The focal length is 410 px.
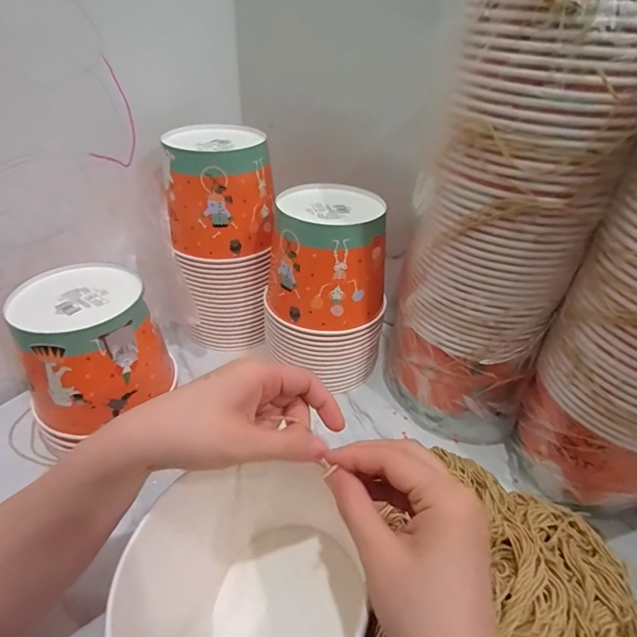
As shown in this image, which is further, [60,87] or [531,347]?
[60,87]

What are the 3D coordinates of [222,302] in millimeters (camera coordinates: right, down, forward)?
(-132, -22, 568)

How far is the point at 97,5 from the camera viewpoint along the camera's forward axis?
1.514ft

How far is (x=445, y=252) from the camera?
0.403 metres

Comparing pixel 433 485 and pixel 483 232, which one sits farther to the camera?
pixel 483 232

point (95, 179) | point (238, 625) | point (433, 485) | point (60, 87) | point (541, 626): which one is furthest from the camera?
point (95, 179)

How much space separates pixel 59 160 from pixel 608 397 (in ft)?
2.066

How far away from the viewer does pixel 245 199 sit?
0.516m

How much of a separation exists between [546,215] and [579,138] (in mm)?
60

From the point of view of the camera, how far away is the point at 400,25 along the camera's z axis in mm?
553

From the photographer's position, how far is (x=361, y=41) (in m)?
0.580

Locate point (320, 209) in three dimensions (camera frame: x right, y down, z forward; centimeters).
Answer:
(0.3, -13.2, 49.9)

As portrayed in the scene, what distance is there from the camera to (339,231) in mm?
444

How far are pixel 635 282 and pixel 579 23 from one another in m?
0.180

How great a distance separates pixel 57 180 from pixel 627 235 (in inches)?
23.22

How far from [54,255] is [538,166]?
0.546 metres

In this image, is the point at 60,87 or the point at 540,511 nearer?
the point at 540,511

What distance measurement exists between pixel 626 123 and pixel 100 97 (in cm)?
53.9

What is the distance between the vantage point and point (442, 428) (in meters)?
0.525

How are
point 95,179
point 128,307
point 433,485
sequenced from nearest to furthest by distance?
point 433,485 < point 128,307 < point 95,179

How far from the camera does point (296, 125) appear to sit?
669 millimetres

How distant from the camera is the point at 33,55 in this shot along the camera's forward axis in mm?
449

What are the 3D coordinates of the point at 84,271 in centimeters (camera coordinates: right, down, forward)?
(-27.1, -5.5, 47.9)
